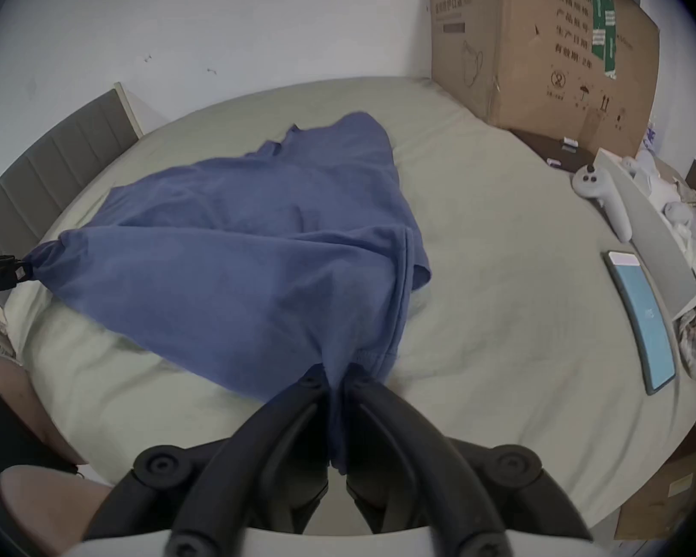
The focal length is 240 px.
the surface at 549,234 depth estimate: 197 millimeters
the surface at 531,350 camera distance: 139 millimeters
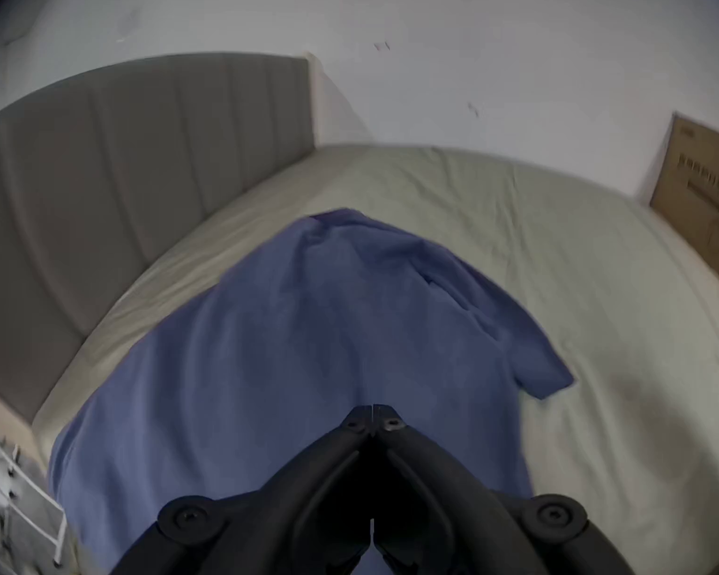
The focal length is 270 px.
the surface at 562,492 depth estimate: 111 millimeters
the surface at 392,346 camera distance: 210 millimeters
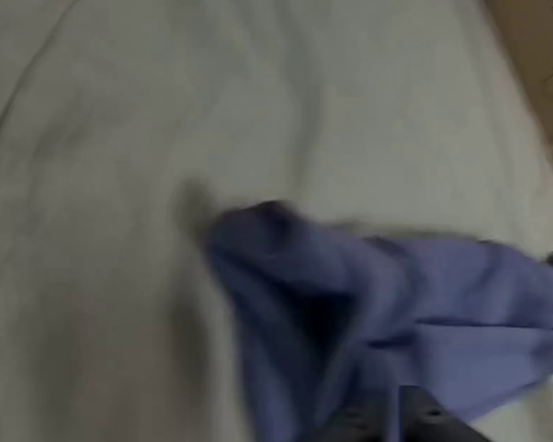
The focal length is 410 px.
the surface at 359,33 depth estimate: 319 millimeters
the surface at 357,164 camera distance: 244 millimeters
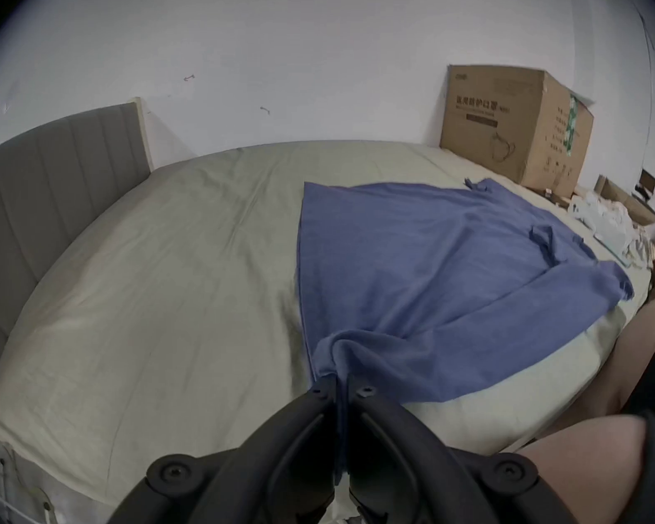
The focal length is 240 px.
the surface at 379,120 depth estimate: 1050 millimeters
the surface at 424,316 camera distance: 203 millimeters
